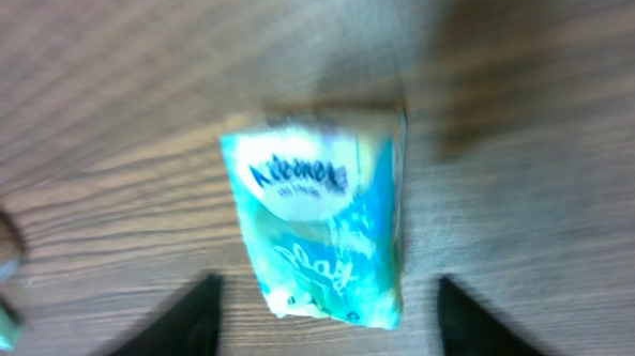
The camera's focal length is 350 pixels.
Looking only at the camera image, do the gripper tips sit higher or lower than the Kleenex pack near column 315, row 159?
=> Lower
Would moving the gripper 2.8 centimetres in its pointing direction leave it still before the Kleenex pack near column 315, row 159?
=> No
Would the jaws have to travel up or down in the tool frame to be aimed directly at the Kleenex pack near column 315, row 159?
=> Up
